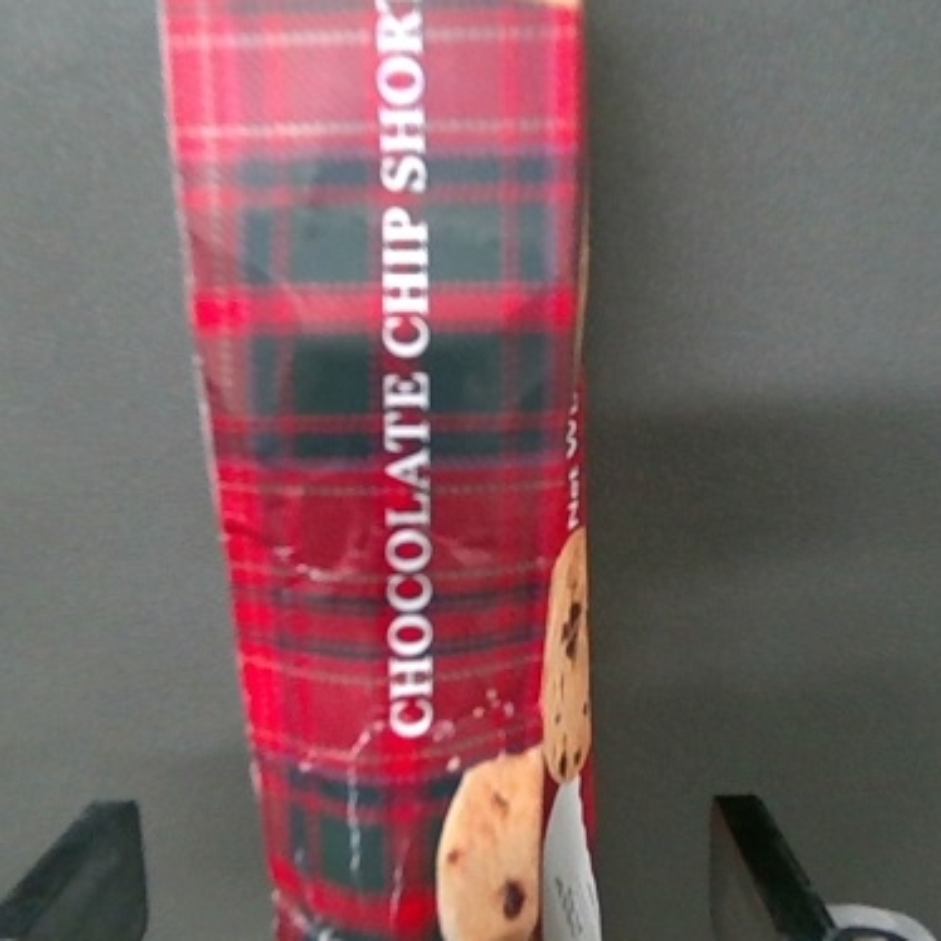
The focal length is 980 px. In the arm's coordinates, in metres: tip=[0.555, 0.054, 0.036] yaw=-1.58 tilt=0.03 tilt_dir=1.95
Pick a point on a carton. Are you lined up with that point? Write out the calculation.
Carton: at (418, 879)
Spot straight below the gripper: (418, 801)
Error right in the image ≈ 0.007 m
Error up in the image ≈ 0.023 m (as if seen from straight overhead; perspective puts the point's pixel below the landing spot)
Image right, in the arm's axes = (cos(yaw), sin(yaw)) = (cos(-1.58), sin(-1.58)) = (-0.009, -1.000)
Image up, in the arm's axes = (-sin(yaw), cos(yaw)) = (1.000, -0.009)
Move = error right * image right + error up * image up = 0.007 * (-0.009, -1.000) + 0.023 * (1.000, -0.009) = (0.023, -0.007) m
New position = tip + move = (0.555, 0.054) + (0.023, -0.007) = (0.578, 0.047) m
Distance to move = sqrt(0.023^2 + (-0.007)^2) = 0.024 m
Lined up (within 0.02 m)? 0.024 >= 0.02, so no
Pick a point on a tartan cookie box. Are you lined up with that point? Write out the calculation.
Tartan cookie box: at (396, 499)
Spot straight below the gripper: (418, 801)
Error right in the image ≈ 0.005 m (as if seen from straight overhead; perspective puts the point's pixel left of the landing spot)
Error up in the image ≈ 0.062 m
Image right, in the arm's axes = (cos(yaw), sin(yaw)) = (cos(-1.58), sin(-1.58)) = (-0.009, -1.000)
Image up, in the arm's axes = (-sin(yaw), cos(yaw)) = (1.000, -0.009)
Move = error right * image right + error up * image up = 0.005 * (-0.009, -1.000) + 0.062 * (1.000, -0.009) = (0.062, -0.006) m
New position = tip + move = (0.555, 0.054) + (0.062, -0.006) = (0.617, 0.048) m
Distance to move = sqrt(0.062^2 + (-0.006)^2) = 0.062 m
Lined up (within 0.02 m)? 0.062 >= 0.02, so no
